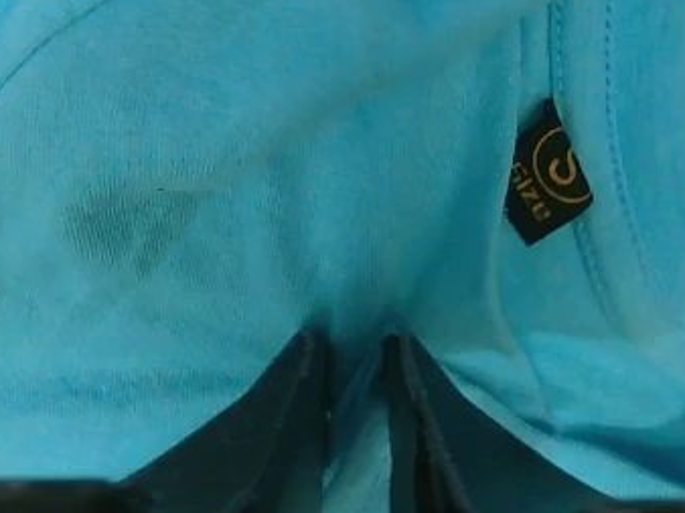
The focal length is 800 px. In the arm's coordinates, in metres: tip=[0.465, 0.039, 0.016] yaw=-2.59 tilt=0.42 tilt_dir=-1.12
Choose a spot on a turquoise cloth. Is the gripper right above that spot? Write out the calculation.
Turquoise cloth: at (118, 67)
Where the gripper would land: (355, 347)
Gap right in the picture: about -0.036 m
Gap up in the picture: about 0.054 m
Picture right, in the arm's axes = (cos(yaw), sin(yaw)) = (cos(-2.59), sin(-2.59)) = (-0.852, -0.524)
Picture up, in the arm's axes = (-sin(yaw), cos(yaw)) = (0.524, -0.852)
Move = gap right * picture right + gap up * picture up = -0.036 * (-0.852, -0.524) + 0.054 * (0.524, -0.852) = (0.059, -0.027) m
Target = tip + move = (0.465, 0.039) + (0.059, -0.027) = (0.524, 0.012) m
Length of the move = sqrt(0.059^2 + (-0.027)^2) = 0.065 m
Lined up (within 0.02 m)? 0.065 >= 0.02, so no
